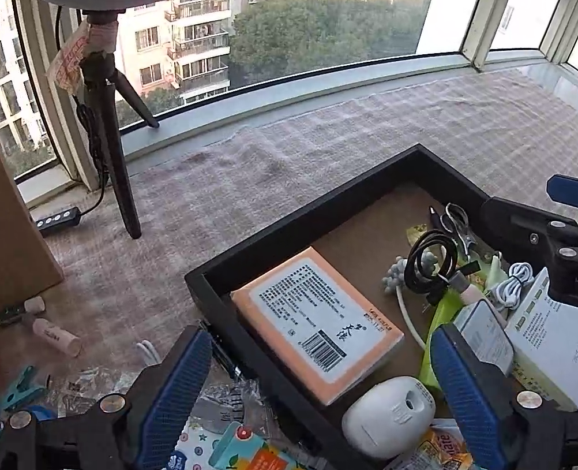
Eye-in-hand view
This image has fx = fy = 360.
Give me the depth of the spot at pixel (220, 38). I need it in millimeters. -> Roughly 423 millimeters.
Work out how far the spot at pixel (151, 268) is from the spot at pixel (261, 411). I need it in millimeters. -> Roughly 178 millimeters.
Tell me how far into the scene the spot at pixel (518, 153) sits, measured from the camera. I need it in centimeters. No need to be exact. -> Roughly 52 centimeters.
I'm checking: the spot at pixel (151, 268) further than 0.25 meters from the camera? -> Yes.
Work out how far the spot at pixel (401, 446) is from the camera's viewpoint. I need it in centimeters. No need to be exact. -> Roughly 20 centimeters.
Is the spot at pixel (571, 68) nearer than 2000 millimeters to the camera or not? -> Yes.
